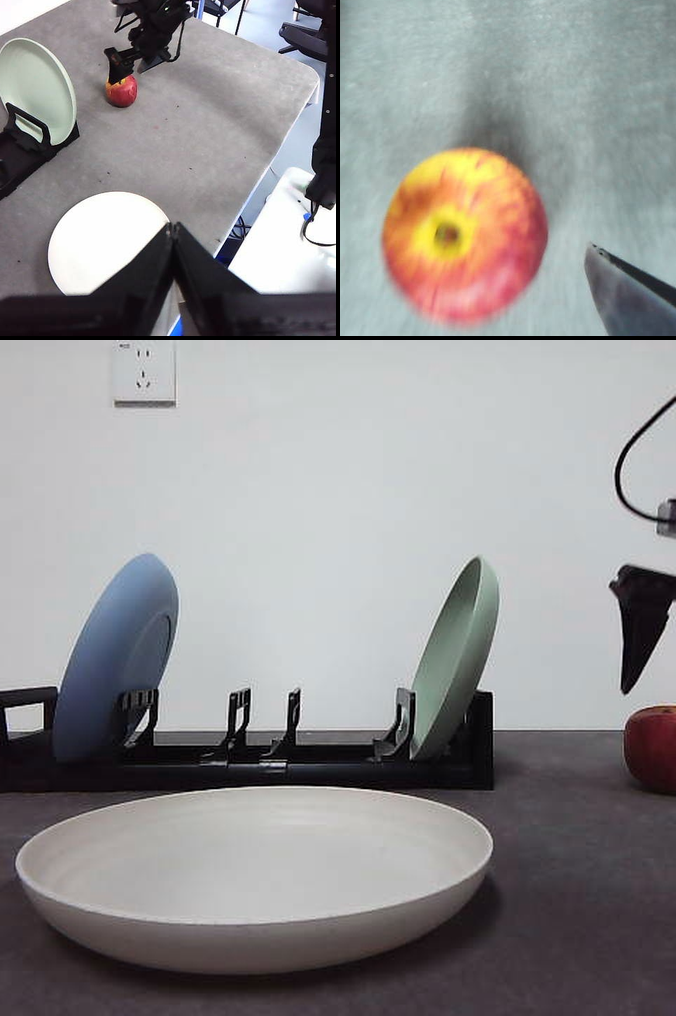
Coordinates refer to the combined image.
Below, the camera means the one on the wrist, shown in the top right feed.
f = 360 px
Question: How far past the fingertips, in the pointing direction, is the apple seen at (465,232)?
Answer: approx. 1.0cm

